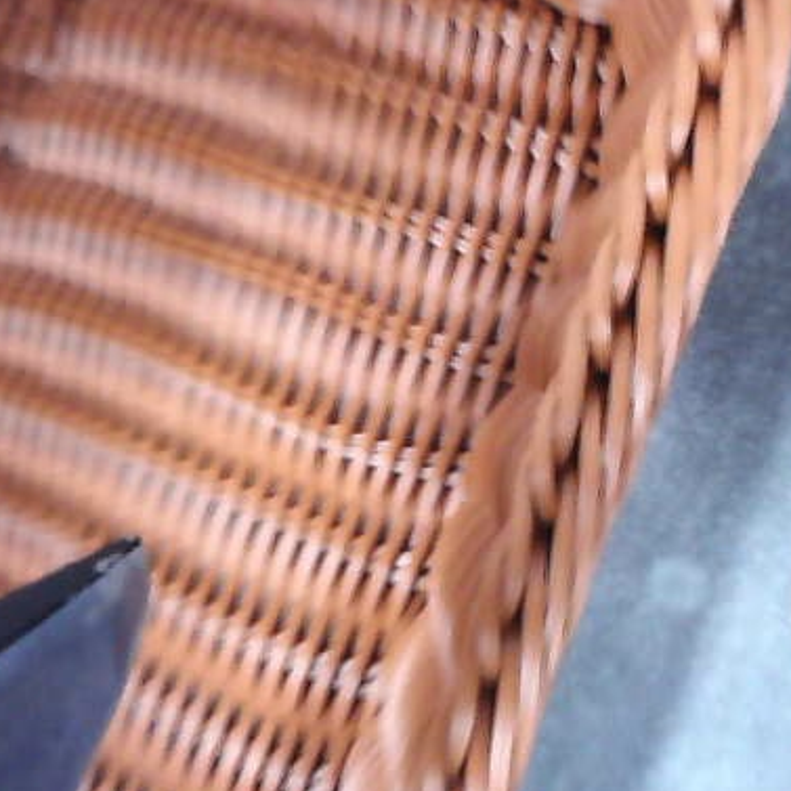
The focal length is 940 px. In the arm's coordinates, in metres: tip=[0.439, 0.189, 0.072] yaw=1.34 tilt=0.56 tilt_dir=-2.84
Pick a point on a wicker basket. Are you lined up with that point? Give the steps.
Wicker basket: pixel (271, 221)
Spot straight below the gripper: (494, 563)
Offset right in the picture ≈ -0.065 m
Offset up in the picture ≈ 0.067 m
Picture right, in the arm's axes = (cos(yaw), sin(yaw)) = (cos(1.34), sin(1.34)) = (0.229, 0.973)
Picture up, in the arm's axes = (-sin(yaw), cos(yaw)) = (-0.973, 0.229)
Move = offset right · picture right + offset up · picture up = -0.065 · (0.229, 0.973) + 0.067 · (-0.973, 0.229) = (-0.080, -0.048) m
New position = tip + move = (0.439, 0.189) + (-0.080, -0.048) = (0.359, 0.141) m
Distance to move = √((-0.080)² + (-0.048)²) = 0.093 m
Lined up (within 0.02 m)? 0.093 ≥ 0.02, so no
